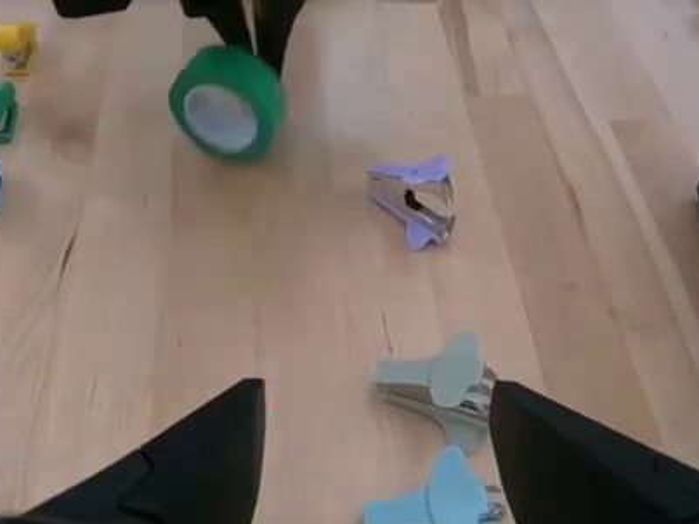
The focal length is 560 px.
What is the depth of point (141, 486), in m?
0.064
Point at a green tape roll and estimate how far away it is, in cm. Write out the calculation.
Position in the image: (224, 92)
Endpoints: (176, 77), (277, 127)
Apparent size = sqrt((277 - 176)**2 + (127 - 77)**2) = 113 px
Actual size ~ 6.1 cm
Depth = focal length * actual size / apparent size = 560 * 6.1 / 113 = 30.2 cm
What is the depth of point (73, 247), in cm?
29.8
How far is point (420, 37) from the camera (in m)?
0.406
